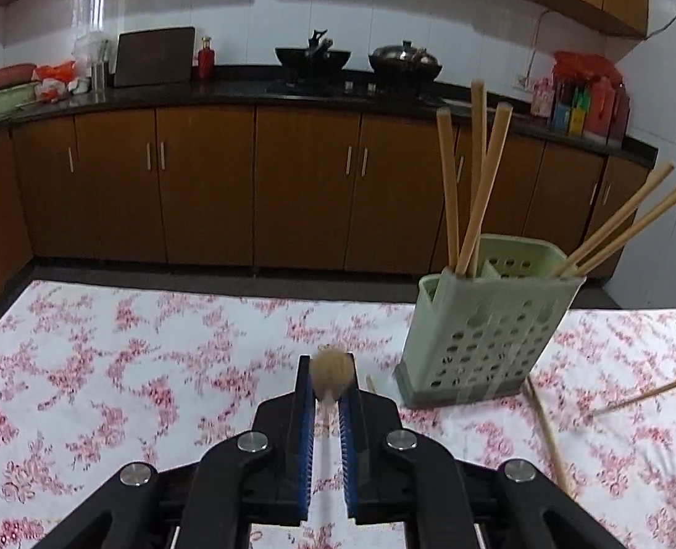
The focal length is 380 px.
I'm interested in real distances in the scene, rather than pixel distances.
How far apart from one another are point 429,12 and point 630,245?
157.4 centimetres

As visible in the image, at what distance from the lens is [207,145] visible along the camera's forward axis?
125.0cm

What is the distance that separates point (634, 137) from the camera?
1.480 meters

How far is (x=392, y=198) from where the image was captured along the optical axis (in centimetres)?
142.4

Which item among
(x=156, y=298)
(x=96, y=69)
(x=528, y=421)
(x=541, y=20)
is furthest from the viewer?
(x=541, y=20)

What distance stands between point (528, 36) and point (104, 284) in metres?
2.413

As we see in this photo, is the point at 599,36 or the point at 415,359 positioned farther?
the point at 599,36

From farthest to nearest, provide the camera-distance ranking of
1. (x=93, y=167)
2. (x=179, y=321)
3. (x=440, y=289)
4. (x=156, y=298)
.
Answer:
(x=93, y=167), (x=156, y=298), (x=179, y=321), (x=440, y=289)

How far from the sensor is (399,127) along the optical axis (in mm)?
1278

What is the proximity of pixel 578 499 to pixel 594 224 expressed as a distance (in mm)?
1721

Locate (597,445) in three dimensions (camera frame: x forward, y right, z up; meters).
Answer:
(0.275, 0.250, -0.163)

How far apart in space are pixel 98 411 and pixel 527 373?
0.386m

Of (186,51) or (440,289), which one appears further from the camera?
(186,51)

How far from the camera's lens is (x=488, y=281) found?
0.789 feet

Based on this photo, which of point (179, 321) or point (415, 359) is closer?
point (415, 359)

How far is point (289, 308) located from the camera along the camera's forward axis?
41.0 centimetres

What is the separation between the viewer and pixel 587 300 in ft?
5.479

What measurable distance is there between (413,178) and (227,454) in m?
1.408

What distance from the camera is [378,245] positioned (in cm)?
152.7

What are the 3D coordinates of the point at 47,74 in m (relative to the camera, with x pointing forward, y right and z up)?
(1.314, -1.476, 1.021)

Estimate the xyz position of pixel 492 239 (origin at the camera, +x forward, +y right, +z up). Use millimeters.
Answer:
(296, 128, 29)

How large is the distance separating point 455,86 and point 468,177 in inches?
25.78

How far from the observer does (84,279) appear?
1.407 meters
